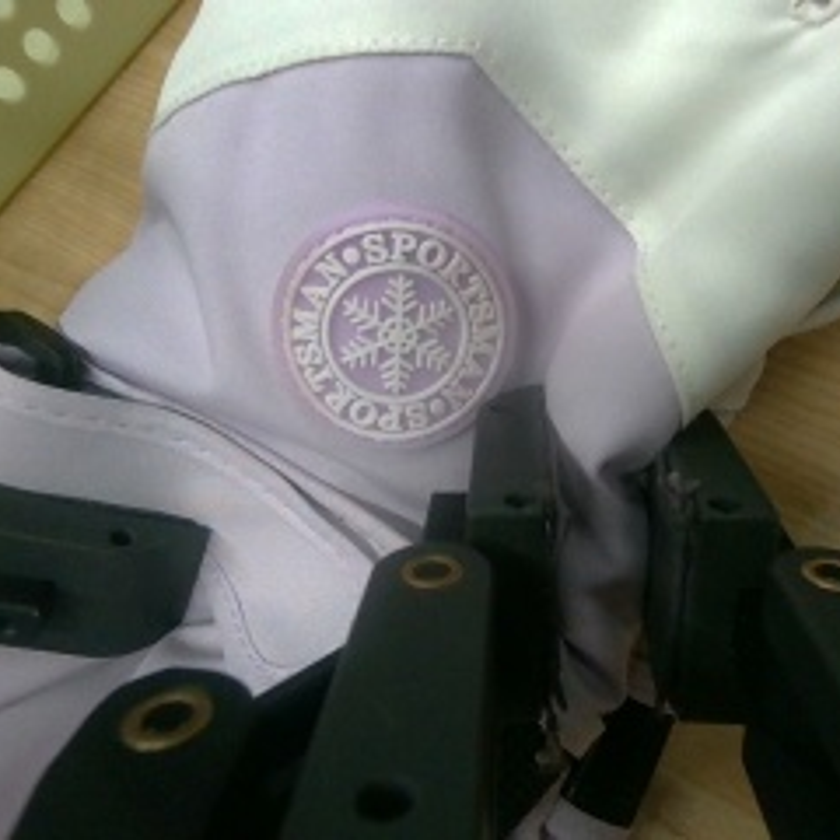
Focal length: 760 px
- How wide is the round snowflake badge, for grasping purposes? Measure in inches.
- 1.1 inches
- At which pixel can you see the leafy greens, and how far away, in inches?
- can't see any leafy greens
